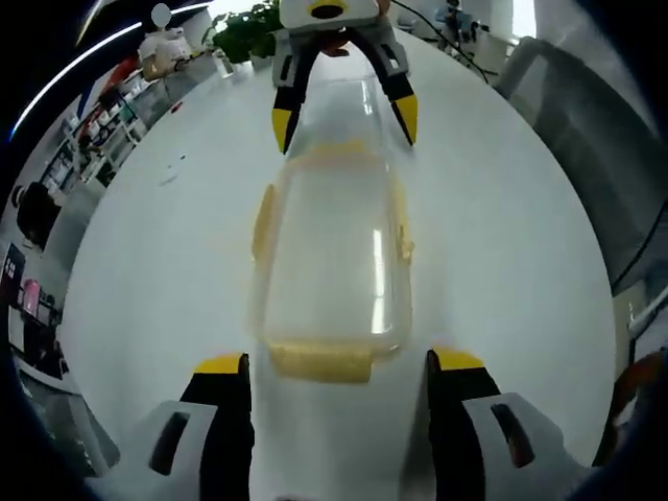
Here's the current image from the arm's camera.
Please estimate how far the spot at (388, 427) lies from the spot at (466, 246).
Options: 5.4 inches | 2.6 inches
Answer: 5.4 inches
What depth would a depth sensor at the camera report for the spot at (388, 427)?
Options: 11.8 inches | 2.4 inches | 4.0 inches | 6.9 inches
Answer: 4.0 inches
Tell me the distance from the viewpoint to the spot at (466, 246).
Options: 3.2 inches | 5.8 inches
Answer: 5.8 inches
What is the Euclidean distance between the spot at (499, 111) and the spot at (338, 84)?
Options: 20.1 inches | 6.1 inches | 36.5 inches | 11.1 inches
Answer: 11.1 inches
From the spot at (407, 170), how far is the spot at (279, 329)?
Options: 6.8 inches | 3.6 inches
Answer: 6.8 inches
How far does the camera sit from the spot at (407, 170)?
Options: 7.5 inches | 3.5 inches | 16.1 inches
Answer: 7.5 inches
